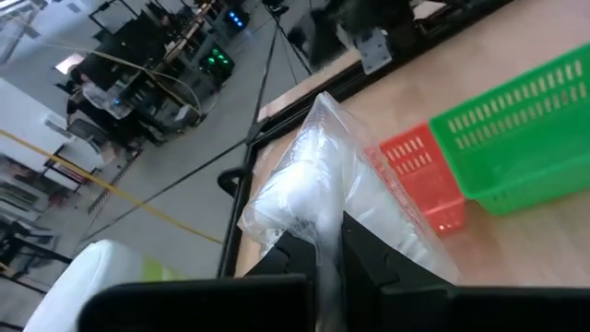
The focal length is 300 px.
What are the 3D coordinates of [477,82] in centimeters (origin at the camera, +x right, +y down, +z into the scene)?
(23.7, -11.4, 39.0)

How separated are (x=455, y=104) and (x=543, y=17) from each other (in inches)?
6.29

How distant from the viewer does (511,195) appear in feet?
0.801

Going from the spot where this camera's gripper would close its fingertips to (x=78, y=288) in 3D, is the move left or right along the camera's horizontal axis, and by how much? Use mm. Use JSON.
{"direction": "left", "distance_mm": 177}

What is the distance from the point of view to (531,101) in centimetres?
29.3

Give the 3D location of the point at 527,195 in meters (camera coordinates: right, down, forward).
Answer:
(0.193, 0.023, 0.247)

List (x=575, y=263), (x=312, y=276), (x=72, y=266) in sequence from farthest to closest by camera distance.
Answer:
(x=72, y=266) → (x=575, y=263) → (x=312, y=276)

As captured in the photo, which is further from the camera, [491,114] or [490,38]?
[490,38]

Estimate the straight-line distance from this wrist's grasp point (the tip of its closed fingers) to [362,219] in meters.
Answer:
0.015

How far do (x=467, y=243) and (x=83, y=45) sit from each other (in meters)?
5.674

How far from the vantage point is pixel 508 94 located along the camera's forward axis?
0.292m

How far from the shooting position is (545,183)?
0.233 m

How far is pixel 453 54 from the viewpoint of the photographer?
17.89 inches

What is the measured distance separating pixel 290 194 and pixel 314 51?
0.263 m

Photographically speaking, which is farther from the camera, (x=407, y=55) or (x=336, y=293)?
(x=407, y=55)

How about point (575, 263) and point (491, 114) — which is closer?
point (575, 263)

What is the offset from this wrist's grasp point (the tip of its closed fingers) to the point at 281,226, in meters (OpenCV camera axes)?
(-0.015, -0.002, -0.020)

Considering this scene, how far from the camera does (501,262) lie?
25.2 cm

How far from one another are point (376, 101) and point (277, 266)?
481 mm

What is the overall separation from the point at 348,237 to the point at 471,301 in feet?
0.159

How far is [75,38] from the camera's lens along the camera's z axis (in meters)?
4.400

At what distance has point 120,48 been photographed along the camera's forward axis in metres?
4.032

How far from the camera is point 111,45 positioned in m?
3.988

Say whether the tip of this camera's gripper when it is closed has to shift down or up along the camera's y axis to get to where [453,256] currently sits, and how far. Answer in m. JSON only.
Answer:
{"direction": "down", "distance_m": 0.064}

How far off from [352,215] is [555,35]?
420mm

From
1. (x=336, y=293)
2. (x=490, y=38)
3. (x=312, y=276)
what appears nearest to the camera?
(x=312, y=276)

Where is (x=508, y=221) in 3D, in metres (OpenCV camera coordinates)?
(0.191, 0.048, 0.268)
